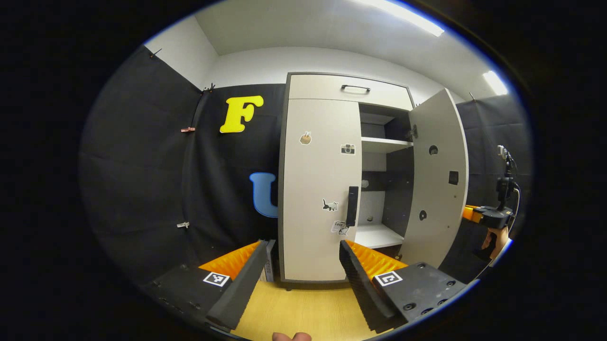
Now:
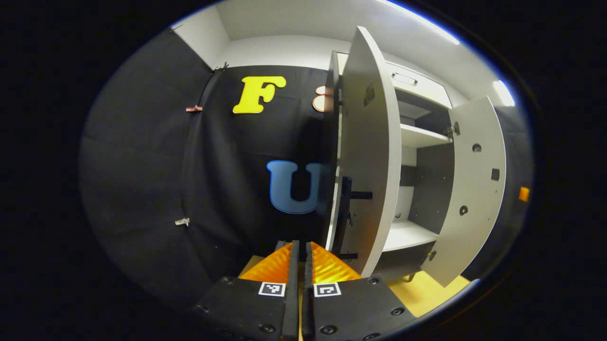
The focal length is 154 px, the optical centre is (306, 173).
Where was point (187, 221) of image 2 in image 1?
[186, 225]
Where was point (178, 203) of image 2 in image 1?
[179, 210]
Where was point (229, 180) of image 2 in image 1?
[220, 189]
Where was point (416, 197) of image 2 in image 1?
[387, 201]
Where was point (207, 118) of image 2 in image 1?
[200, 137]
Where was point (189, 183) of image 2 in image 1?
[188, 192]
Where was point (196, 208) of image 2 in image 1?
[194, 213]
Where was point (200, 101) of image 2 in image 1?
[193, 122]
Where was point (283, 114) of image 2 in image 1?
[262, 131]
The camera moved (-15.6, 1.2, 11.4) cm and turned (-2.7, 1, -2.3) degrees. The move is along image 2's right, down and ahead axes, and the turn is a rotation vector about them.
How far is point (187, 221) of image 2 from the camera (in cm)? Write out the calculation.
In image 1: (186, 225)
Lens distortion: too large to triangulate
Estimated depth: about 57.9 cm
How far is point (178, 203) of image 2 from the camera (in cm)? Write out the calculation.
In image 1: (179, 210)
Lens distortion: too large to triangulate
Estimated depth: about 53.5 cm
